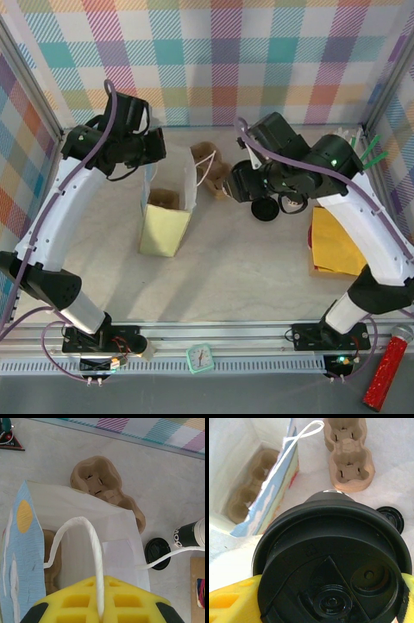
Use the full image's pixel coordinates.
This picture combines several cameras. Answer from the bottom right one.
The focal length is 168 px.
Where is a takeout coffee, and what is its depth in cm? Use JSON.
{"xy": [332, 559], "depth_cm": 7.2}
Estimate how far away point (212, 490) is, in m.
0.37
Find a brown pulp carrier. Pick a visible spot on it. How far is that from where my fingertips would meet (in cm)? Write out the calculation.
Where the fingertips would meet: at (330, 584), depth: about 9.3 cm
Brown pulp carrier: at (248, 490), depth: about 44.3 cm
Ahead = object depth - fingertip depth = 44.3 - 9.3 = 35.0 cm
Right of the fingertips: about -21.1 cm
Down from the fingertips: about -11.5 cm
Straight-line distance = sqrt(ahead^2 + right^2 + down^2) = sqrt(35.0^2 + (-21.1)^2 + (-11.5)^2) = 42.5 cm
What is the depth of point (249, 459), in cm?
43.7
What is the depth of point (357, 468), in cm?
43.7
